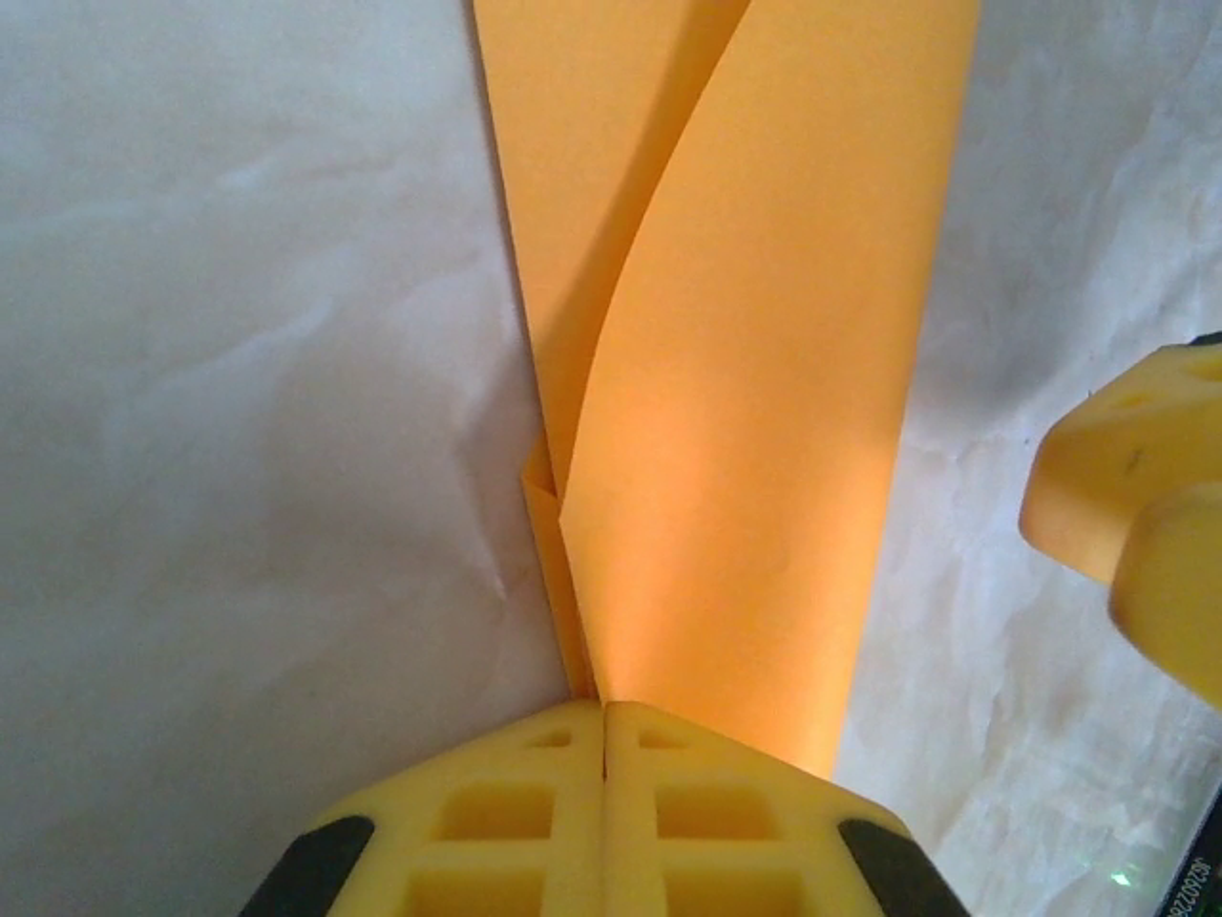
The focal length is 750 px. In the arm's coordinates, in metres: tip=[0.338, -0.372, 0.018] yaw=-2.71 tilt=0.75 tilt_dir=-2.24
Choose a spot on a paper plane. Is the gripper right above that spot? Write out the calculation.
Paper plane: pixel (745, 381)
Going straight down, the gripper lands at: (595, 733)
Error right in the picture: about 0.021 m
Error up in the picture: about 0.044 m
Picture right, in the arm's axes = (cos(yaw), sin(yaw)) = (cos(-2.71), sin(-2.71)) = (-0.908, -0.418)
Picture up, in the arm's axes = (-sin(yaw), cos(yaw)) = (0.418, -0.908)
Move = error right * picture right + error up * picture up = 0.021 * (-0.908, -0.418) + 0.044 * (0.418, -0.908) = (-0.001, -0.049) m
New position = tip + move = (0.338, -0.372) + (-0.001, -0.049) = (0.337, -0.421) m
Distance to move = sqrt((-0.001)^2 + (-0.049)^2) = 0.049 m
Lined up (within 0.02 m)? 0.049 >= 0.02, so no
